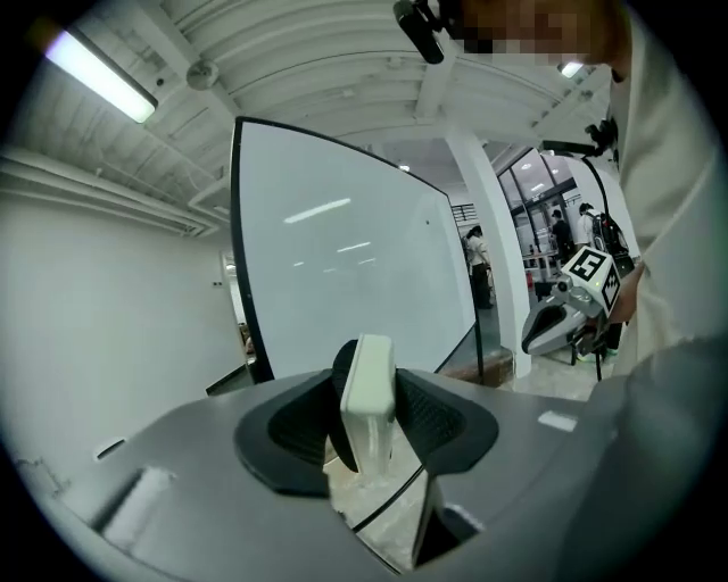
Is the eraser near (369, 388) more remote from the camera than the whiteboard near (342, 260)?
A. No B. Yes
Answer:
A. No
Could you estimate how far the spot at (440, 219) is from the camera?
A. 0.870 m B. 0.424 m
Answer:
A. 0.870 m
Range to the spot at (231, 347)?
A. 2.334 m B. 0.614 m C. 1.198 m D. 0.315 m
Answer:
A. 2.334 m
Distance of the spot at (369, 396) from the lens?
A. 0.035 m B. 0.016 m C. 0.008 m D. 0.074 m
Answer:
D. 0.074 m
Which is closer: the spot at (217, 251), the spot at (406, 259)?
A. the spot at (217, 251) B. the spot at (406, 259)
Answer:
B. the spot at (406, 259)
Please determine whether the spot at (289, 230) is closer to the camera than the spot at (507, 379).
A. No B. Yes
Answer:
B. Yes
